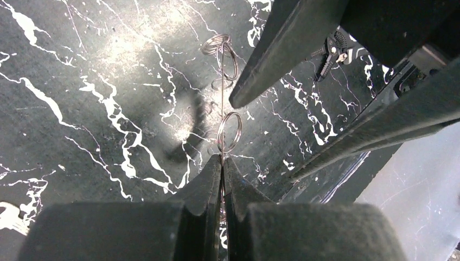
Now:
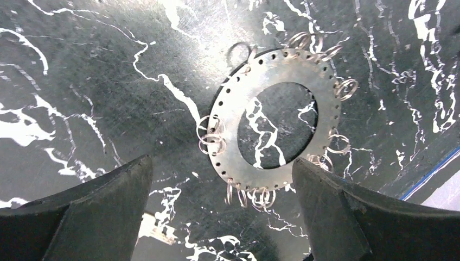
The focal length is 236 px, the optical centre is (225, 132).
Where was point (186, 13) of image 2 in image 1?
[42, 35]
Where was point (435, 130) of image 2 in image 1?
[320, 143]
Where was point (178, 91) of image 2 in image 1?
[39, 91]
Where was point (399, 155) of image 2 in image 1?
[288, 165]
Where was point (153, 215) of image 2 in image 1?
[17, 206]
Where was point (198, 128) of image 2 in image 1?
[61, 123]
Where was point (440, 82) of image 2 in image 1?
[305, 99]
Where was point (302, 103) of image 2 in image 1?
[162, 108]
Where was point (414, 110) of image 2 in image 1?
[287, 122]
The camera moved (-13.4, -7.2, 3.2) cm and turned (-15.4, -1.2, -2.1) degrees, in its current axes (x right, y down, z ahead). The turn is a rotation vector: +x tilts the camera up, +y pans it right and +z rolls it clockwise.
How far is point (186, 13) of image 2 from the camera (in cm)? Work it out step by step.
Match in image 1: (42, 35)
Lens distortion: small
Corrected for the turn = (42, 35) rotated by (15.4, 1.2, 2.1) degrees = (25, -56)
Disparity in x = 25 - 186 = -161 px
Pixels from centre = 25 - 225 = -200 px
Depth = (focal length × move right - pixels from centre × move ahead) / disparity = (236 × (-13.4) - (-200) × 3.2) / (-161) = (-3162.4 - (-640)) / (-161) = -2522.4 / (-161) = 15.7 cm
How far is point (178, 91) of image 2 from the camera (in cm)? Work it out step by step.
Match in image 1: (39, 91)
Lens distortion: small
Corrected for the turn = (39, 91) rotated by (15.4, 1.2, 2.1) degrees = (33, 14)
Disparity in x = 33 - 178 = -145 px
Pixels from centre = 33 - 225 = -192 px
Depth = (focal length × move right - pixels from centre × move ahead) / disparity = (236 × (-13.4) - (-192) × 3.2) / (-145) = (-3162.4 - (-614.4)) / (-145) = -2548 / (-145) = 17.6 cm
